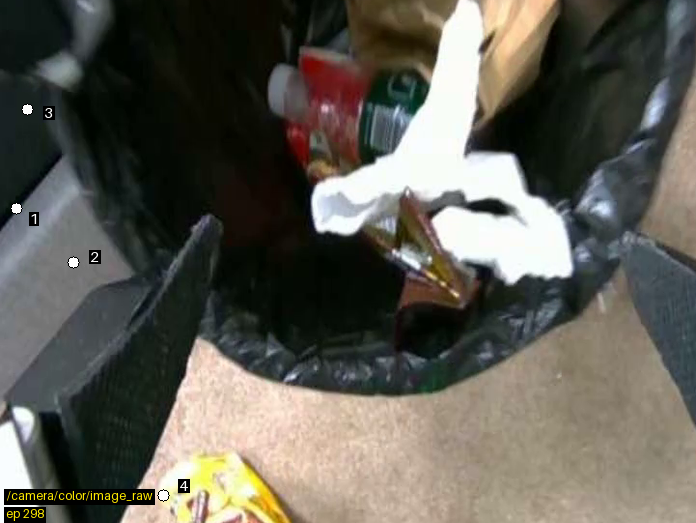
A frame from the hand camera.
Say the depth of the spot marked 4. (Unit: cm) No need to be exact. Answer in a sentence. The distance between the lens and the spot marked 4 is 53 centimetres.
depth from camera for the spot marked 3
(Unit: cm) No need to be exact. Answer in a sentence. The distance between the camera and the spot marked 3 comes out to 49 centimetres.
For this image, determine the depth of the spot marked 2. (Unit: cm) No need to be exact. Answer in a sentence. The distance from the camera to the spot marked 2 is 55 centimetres.
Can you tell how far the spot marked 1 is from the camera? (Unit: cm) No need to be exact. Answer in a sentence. In camera coordinates, the spot marked 1 has a depth of 52 centimetres.
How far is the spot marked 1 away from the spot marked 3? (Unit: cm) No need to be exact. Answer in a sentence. Between the spot marked 1 and the spot marked 3, the distance is 8 centimetres.
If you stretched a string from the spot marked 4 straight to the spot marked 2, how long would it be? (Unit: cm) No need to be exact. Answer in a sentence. Going straight from the spot marked 4 to the spot marked 2 covers 22 centimetres.
